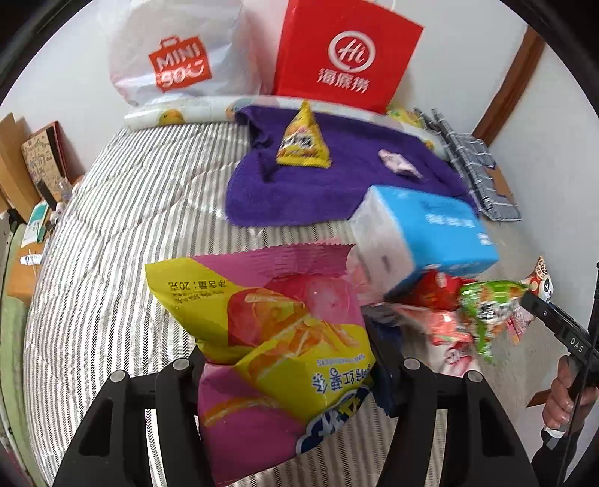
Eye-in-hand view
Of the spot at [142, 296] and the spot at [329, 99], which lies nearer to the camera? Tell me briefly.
Should be the spot at [142, 296].
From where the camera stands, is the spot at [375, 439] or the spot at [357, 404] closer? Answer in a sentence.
The closer one is the spot at [357, 404].
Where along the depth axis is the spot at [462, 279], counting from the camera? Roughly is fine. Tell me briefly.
0.16 m, roughly.
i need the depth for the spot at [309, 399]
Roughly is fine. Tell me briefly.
Depth: 0.06 m.
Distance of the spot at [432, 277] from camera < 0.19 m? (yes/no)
Yes.
